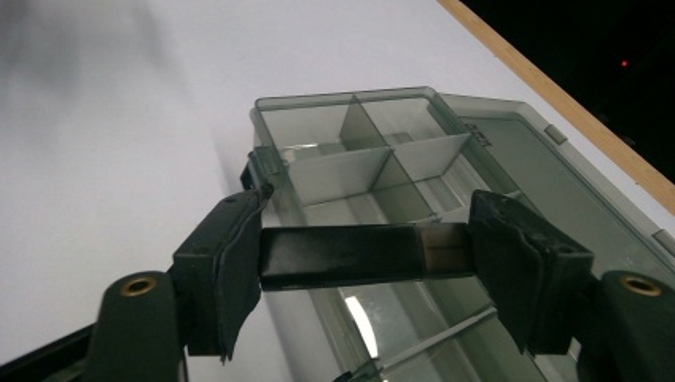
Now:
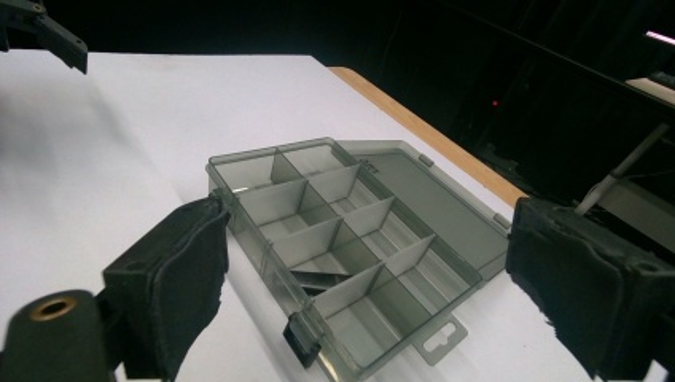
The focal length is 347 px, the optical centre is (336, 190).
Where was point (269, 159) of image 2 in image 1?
[342, 110]
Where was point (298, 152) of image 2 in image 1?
[382, 103]
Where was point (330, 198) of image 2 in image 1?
[418, 175]
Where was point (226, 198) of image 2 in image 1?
[271, 163]
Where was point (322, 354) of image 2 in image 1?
out of view
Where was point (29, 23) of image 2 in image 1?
out of view
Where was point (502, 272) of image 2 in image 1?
hidden
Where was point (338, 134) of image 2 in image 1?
[436, 82]
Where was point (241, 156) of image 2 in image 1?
[301, 102]
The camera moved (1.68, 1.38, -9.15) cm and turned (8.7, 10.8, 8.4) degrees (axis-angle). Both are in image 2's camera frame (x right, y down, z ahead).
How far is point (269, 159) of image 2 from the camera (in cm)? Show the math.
Match in image 1: (342, 110)
Lens distortion: small
Corrected for the turn = (342, 110) rotated by (-8.7, -10.8, -8.4) degrees = (269, 168)
Disparity in y = 168 − 159 = 9 px, too small to triangulate
Depth by eye ≈ 31.6 cm
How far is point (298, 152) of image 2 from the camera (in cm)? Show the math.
Match in image 1: (382, 103)
Lens distortion: small
Corrected for the turn = (382, 103) rotated by (-8.7, -10.8, -8.4) degrees = (307, 157)
Disparity in x = 307 − 298 = 9 px, too small to triangulate
Depth by eye ≈ 33.4 cm
